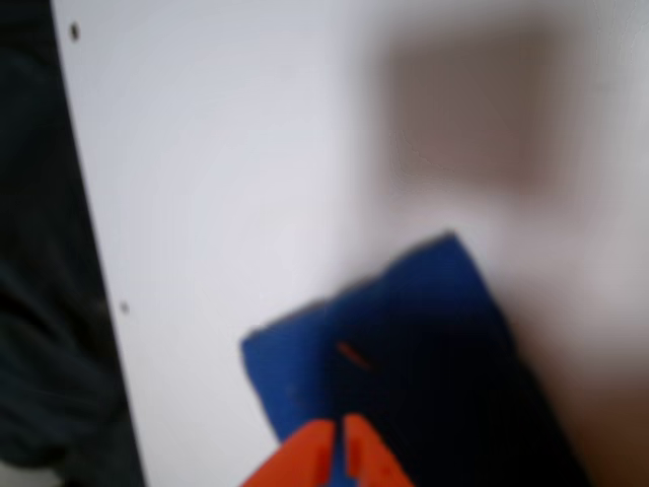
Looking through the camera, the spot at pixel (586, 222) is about 0.071 m away.
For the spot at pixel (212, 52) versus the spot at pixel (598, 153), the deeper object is the spot at pixel (212, 52).
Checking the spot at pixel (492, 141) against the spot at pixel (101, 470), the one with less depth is the spot at pixel (492, 141).
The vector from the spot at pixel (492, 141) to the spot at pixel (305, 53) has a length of 0.054 m.
